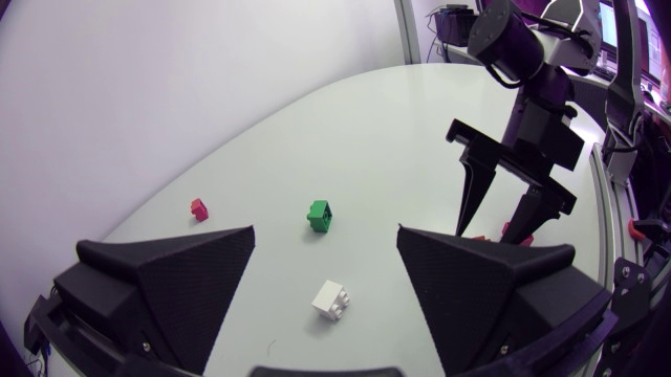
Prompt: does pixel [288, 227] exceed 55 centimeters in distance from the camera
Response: No

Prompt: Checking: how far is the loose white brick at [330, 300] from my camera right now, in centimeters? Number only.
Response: 20.4

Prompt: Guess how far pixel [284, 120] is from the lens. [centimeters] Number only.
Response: 68.0

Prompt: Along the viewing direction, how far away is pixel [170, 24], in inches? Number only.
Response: 17.8

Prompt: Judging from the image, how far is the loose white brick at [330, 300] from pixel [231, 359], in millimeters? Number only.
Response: 140

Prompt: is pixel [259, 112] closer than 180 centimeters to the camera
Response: Yes

